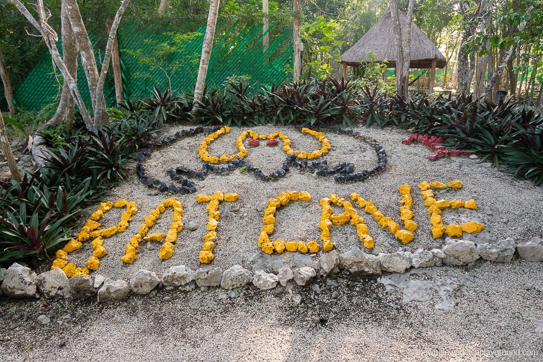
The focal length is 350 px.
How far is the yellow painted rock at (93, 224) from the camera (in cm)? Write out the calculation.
Edges: (87, 220), (97, 228)
Real size ≈ 12.1 cm
Apparent size = √((97 - 87)² + (228 - 220)²) = 13 px
Distance from the camera = focal length × real size / apparent size = 350 × 12.1 / 13 = 325.8 cm
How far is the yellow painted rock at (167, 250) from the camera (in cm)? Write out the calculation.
Edges: (166, 241), (166, 259)
Real size ≈ 15.3 cm
Apparent size = 259 - 241 = 18 px
Distance from the camera = focal length × real size / apparent size = 350 × 15.3 / 18 = 297.5 cm
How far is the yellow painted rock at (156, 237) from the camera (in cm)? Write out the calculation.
Edges: (144, 237), (165, 237)
Real size ≈ 19.4 cm
Apparent size = 165 - 144 = 21 px
Distance from the camera = focal length × real size / apparent size = 350 × 19.4 / 21 = 323.3 cm
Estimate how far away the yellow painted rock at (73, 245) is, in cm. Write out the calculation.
Edges: (66, 252), (78, 240)
Real size ≈ 14.7 cm
Apparent size = √((78 - 66)² + (252 - 240)²) = 17 px
Distance from the camera = focal length × real size / apparent size = 350 × 14.7 / 17 = 302.6 cm
